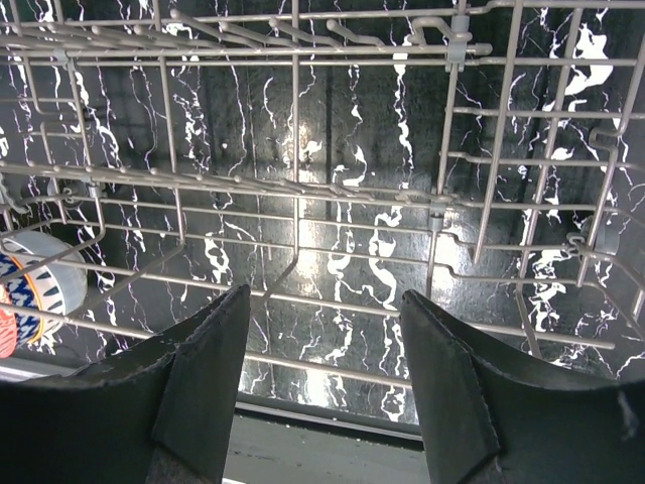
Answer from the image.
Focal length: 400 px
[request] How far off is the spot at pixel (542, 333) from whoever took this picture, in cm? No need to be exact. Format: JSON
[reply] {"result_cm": 34}
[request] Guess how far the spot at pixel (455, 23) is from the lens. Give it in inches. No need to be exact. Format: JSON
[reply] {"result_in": 9}
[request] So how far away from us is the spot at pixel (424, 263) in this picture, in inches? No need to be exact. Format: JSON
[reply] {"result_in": 14}
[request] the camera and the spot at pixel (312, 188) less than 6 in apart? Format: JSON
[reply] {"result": false}
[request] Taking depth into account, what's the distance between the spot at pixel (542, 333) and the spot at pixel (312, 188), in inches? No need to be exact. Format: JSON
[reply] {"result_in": 9}
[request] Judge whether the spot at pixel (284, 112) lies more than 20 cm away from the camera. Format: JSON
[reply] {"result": true}
